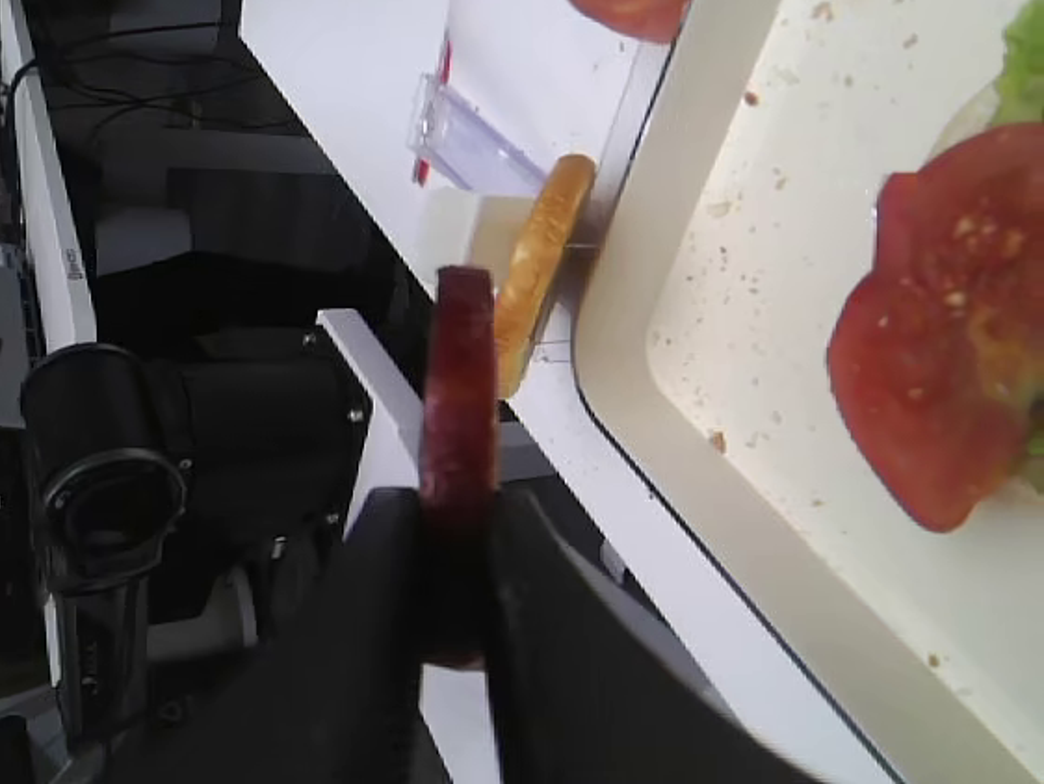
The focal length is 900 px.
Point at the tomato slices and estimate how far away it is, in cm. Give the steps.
Position in the image: (942, 359)
Opposite edges: (935, 156), (935, 532)
Span in pixels = 532 - 156 = 376 px
True span ≈ 7.9 cm
Distance = focal length * true span / span in pixels = 900 * 7.9 / 376 = 18.9 cm
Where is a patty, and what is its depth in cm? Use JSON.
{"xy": [463, 431], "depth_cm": 11.0}
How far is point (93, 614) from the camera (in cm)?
48.8
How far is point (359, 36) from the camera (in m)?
0.521
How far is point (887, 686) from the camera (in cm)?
21.9
